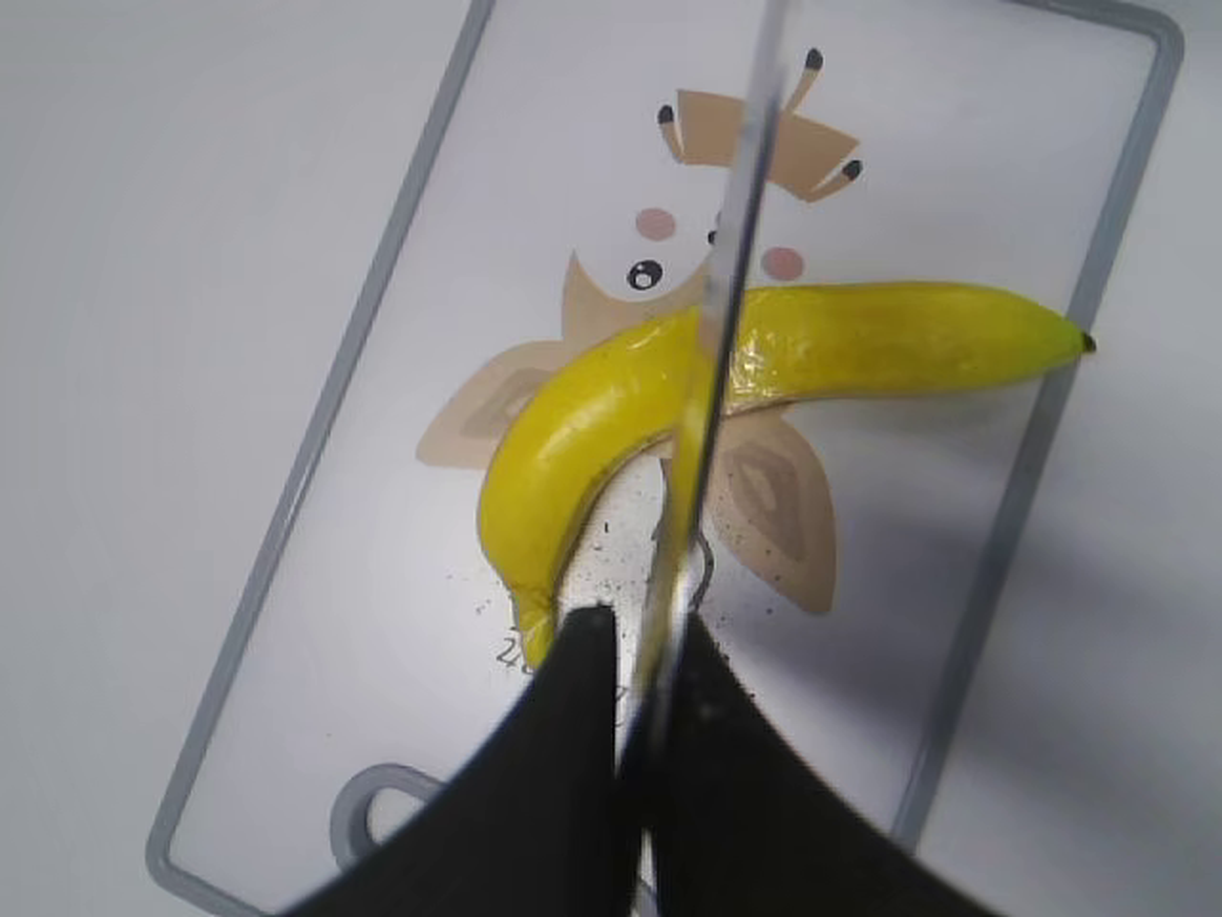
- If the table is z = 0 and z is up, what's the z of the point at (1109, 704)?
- approx. 0.0 cm
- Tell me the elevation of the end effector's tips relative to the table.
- approx. 17.8 cm
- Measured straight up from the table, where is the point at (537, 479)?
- approx. 3.6 cm
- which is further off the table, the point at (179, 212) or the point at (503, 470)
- the point at (503, 470)
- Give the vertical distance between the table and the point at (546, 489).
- approx. 3.5 cm
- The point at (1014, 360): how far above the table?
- approx. 2.9 cm
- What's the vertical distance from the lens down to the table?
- approx. 29.9 cm
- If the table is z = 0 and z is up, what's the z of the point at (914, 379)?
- approx. 2.9 cm
